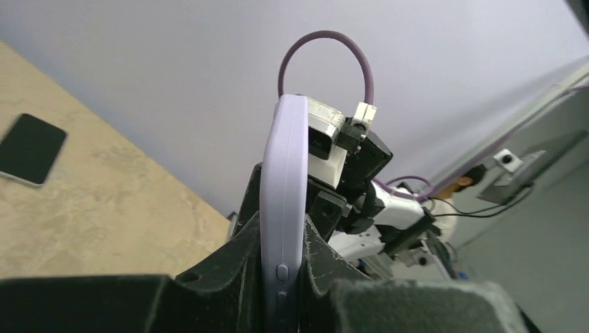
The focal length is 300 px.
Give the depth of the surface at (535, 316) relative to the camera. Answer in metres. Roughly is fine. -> Looks like 2.18 m.
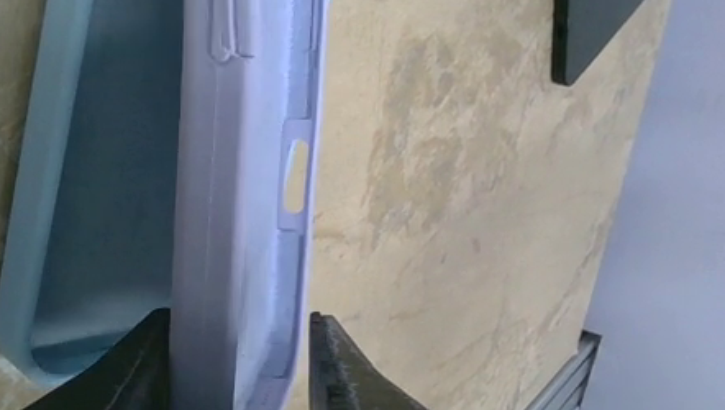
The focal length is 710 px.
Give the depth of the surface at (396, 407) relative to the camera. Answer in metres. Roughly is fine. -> Looks like 0.10 m.
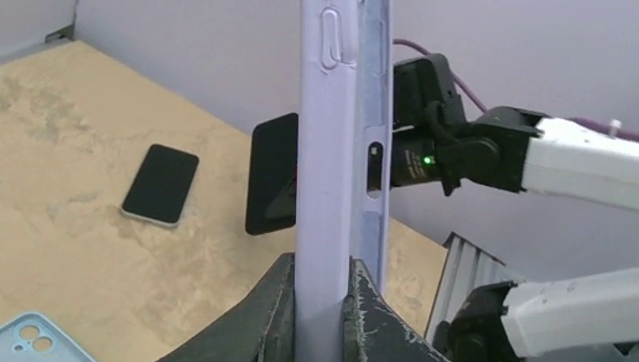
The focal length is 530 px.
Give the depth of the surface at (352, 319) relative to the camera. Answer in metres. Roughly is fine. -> Looks like 0.10 m.
